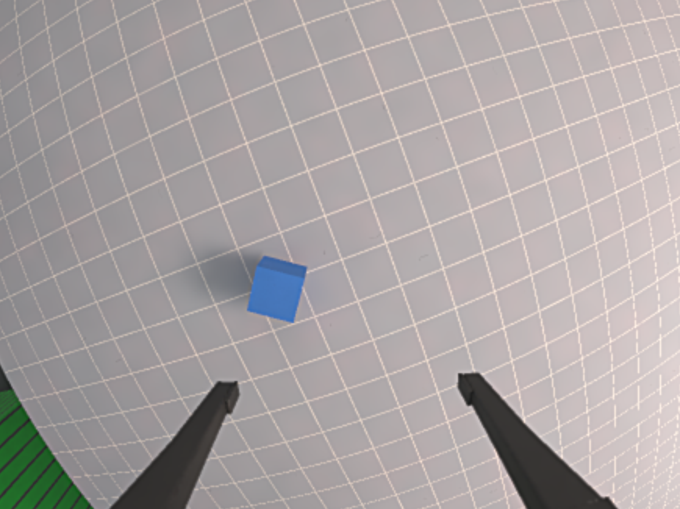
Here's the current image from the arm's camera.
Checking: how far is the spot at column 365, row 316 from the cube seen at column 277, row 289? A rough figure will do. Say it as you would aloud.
seven centimetres

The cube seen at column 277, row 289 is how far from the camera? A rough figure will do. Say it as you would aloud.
twenty-three centimetres

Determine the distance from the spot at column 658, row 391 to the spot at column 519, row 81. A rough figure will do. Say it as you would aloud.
thirty-two centimetres

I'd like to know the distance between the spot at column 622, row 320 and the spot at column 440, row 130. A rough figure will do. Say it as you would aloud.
twenty-two centimetres

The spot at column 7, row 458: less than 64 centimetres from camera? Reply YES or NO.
NO

